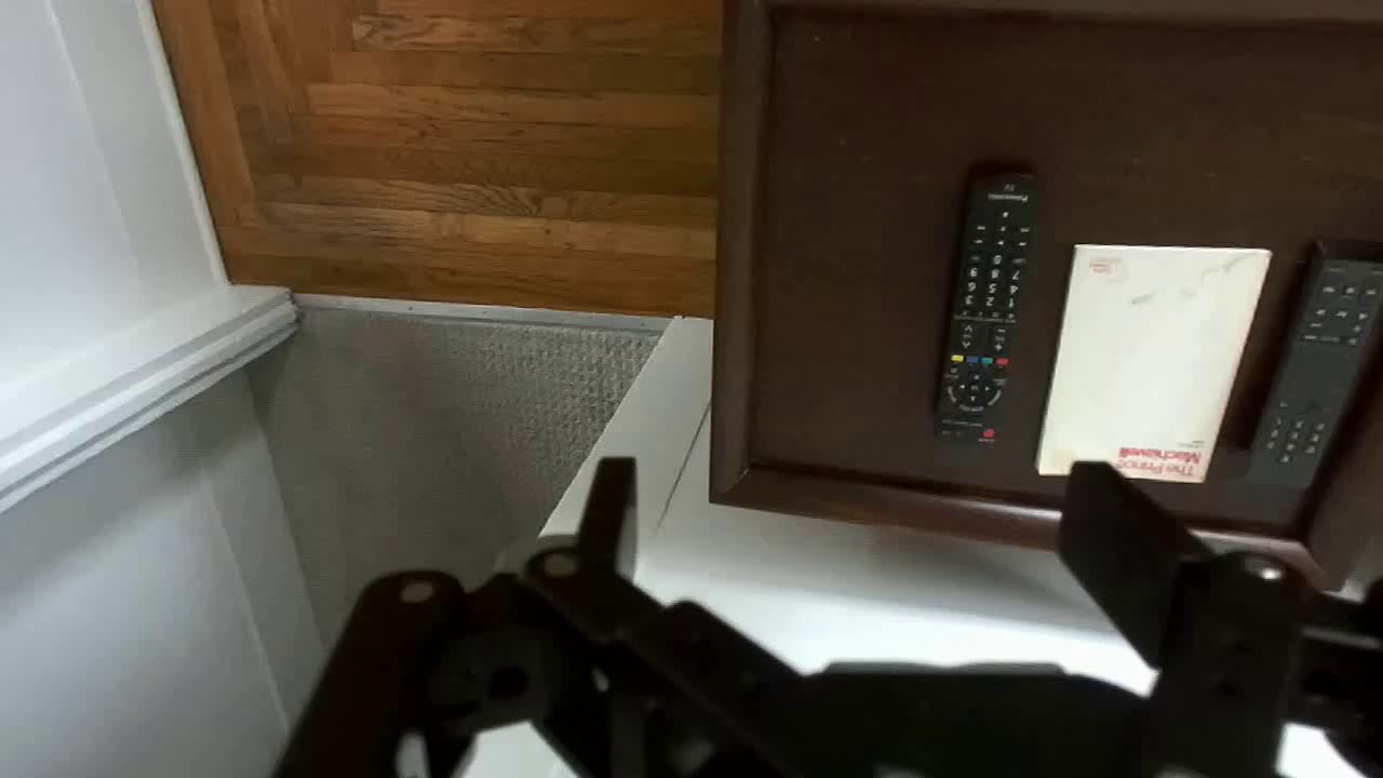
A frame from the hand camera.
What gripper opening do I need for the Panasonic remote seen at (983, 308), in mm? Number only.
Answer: 48
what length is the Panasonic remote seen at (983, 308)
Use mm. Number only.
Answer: 208
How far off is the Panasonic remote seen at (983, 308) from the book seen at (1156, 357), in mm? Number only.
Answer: 133
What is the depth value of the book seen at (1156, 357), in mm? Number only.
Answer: 580
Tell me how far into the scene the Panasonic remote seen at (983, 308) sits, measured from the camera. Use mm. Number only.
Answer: 574
